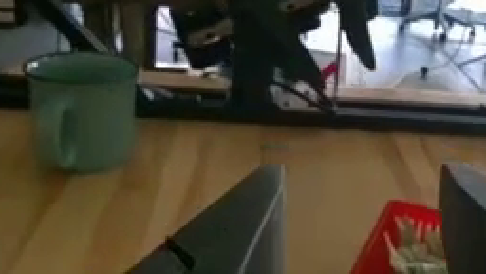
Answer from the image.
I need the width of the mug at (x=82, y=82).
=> 93 mm
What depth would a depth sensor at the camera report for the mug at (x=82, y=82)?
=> 579 mm
